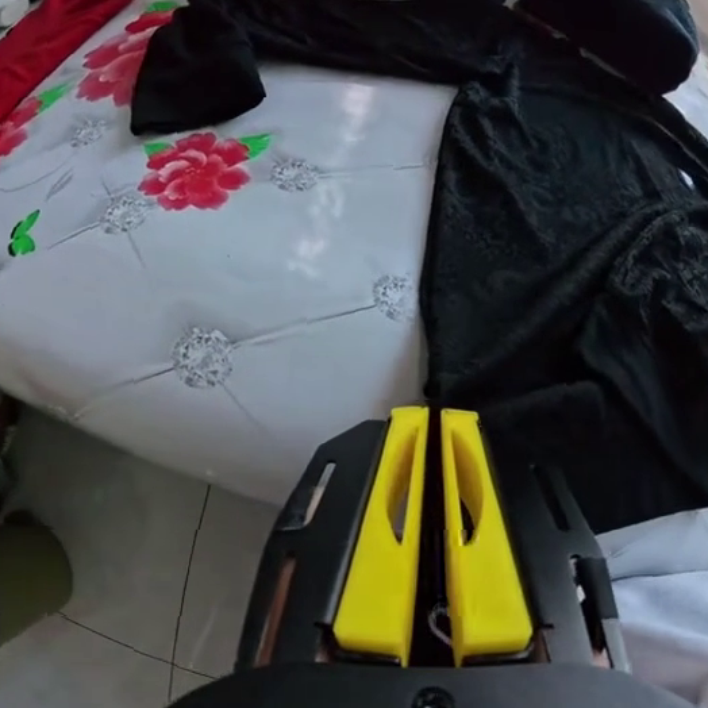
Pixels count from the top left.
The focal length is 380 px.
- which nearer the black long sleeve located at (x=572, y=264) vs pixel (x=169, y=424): pixel (x=169, y=424)
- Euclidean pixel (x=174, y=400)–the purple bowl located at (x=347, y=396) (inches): purple bowl not visible
